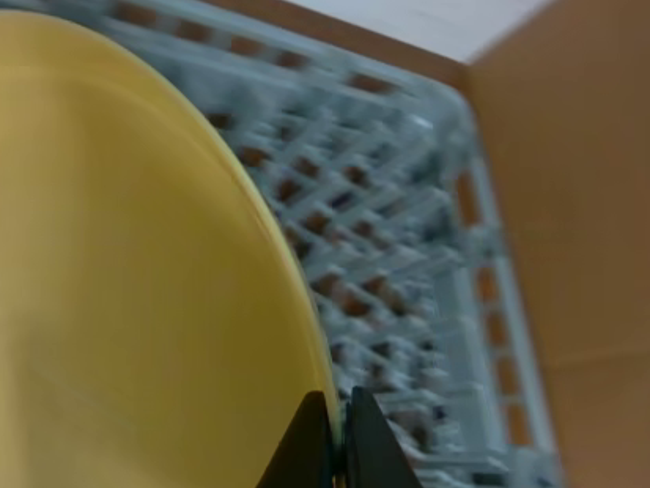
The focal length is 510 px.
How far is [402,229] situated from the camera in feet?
1.645

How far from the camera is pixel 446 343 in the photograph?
47.3 centimetres

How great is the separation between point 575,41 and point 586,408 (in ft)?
1.329

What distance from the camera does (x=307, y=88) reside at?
431 mm

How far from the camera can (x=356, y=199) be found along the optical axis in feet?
1.562

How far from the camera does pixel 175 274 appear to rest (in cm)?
12.3

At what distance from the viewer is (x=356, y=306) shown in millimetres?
445

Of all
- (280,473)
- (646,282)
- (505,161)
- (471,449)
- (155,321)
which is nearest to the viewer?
(280,473)

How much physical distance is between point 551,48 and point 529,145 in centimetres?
11.3

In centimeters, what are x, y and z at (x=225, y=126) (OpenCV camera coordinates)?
(-8.2, -9.7, 42.4)

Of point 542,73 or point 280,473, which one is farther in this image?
point 542,73

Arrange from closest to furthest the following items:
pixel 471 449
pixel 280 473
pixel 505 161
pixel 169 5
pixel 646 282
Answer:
pixel 280 473 < pixel 169 5 < pixel 471 449 < pixel 646 282 < pixel 505 161

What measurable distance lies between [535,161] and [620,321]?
0.203 metres

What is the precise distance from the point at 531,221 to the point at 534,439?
0.934 ft

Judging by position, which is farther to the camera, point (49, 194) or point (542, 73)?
point (542, 73)

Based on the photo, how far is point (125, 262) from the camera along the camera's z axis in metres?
0.126

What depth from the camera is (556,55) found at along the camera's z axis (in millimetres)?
585

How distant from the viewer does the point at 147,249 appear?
12.4 centimetres

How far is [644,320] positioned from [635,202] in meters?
0.118

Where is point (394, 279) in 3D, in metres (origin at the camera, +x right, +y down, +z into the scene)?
(0.065, 0.033, 0.477)

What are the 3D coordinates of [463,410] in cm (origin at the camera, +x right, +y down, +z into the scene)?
(12.3, 14.7, 45.1)

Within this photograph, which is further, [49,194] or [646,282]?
[646,282]

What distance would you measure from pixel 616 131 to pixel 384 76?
268 mm
